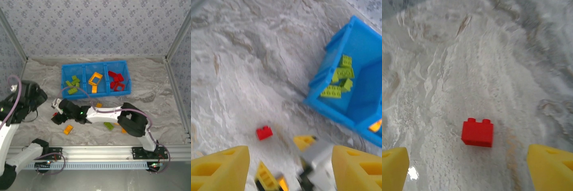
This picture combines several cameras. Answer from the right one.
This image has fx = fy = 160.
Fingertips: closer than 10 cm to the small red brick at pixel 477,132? Yes
